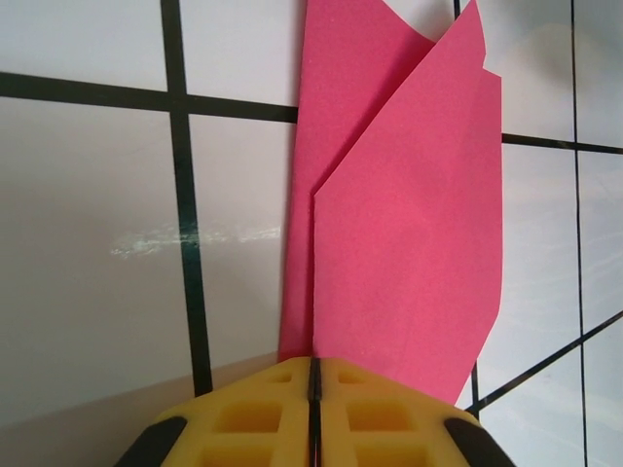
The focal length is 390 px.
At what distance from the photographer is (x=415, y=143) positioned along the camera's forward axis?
0.115 m

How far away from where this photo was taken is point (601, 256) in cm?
21.4

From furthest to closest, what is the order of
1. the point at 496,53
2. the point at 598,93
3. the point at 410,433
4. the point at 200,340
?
the point at 598,93 → the point at 496,53 → the point at 200,340 → the point at 410,433

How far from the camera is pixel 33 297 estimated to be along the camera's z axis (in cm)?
6.4

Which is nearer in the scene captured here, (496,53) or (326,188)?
(326,188)

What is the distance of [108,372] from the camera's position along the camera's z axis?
0.231 ft

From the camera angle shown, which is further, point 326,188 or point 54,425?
point 326,188

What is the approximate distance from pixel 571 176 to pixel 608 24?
0.335 ft

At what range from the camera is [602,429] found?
21.7cm

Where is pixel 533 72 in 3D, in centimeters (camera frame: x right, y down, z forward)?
(9.8, -7.1, 16.6)

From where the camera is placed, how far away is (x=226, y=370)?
3.30 inches

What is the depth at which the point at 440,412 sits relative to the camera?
66mm

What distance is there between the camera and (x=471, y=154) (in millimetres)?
136

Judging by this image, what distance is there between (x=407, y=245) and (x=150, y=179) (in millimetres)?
73

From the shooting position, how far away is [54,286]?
0.215ft

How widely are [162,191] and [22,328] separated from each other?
0.033 meters

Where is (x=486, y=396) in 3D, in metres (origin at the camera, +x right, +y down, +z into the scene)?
(0.067, 0.061, 0.146)

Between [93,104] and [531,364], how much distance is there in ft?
0.610

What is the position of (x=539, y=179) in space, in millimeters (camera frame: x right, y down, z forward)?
(102, -25, 170)

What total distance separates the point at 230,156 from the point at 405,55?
66 mm

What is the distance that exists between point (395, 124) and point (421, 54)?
0.028 m

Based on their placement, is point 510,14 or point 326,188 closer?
point 326,188

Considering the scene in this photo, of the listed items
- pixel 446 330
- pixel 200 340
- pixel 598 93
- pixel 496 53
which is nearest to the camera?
pixel 200 340
